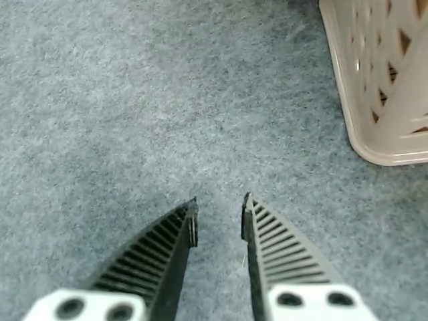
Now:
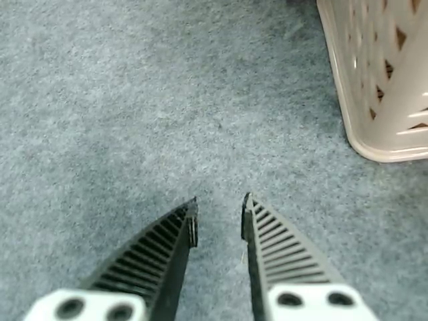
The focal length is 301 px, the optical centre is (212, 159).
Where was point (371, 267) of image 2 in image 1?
[373, 271]
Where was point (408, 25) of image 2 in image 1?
[413, 30]
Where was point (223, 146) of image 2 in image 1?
[224, 148]
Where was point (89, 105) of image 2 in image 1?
[90, 106]
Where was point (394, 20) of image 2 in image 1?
[399, 24]
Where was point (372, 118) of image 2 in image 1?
[375, 121]
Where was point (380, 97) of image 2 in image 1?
[383, 100]
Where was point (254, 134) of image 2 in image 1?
[255, 136]
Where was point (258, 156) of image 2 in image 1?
[259, 158]
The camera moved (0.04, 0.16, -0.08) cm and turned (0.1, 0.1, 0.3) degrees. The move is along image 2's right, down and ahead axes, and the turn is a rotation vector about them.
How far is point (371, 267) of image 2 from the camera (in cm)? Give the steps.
In image 1: (373, 271)
Lens distortion: small
Without the rotation = (373, 271) rotated by (-0.1, -0.1, -0.3) degrees = (373, 271)
Parallax in y = 271 - 267 = 4 px, too small to triangulate
Depth by eye: about 13.9 cm
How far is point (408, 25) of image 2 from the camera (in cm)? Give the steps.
In image 1: (413, 30)
Lens distortion: small
Without the rotation = (413, 30) rotated by (-0.1, -0.1, -0.3) degrees = (411, 30)
Parallax in y = 30 - 25 = 5 px, too small to triangulate
Depth by eye: about 8.9 cm
